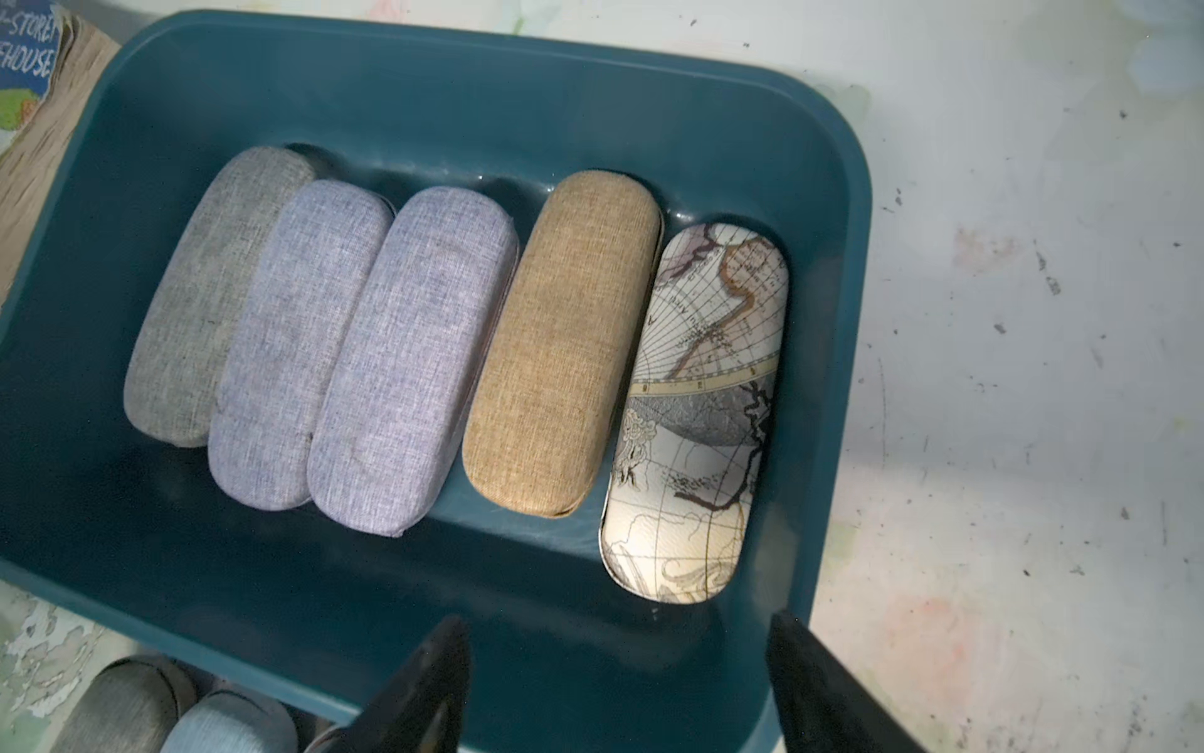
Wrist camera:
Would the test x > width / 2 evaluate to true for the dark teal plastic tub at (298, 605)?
no

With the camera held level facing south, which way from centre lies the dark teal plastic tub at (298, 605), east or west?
east

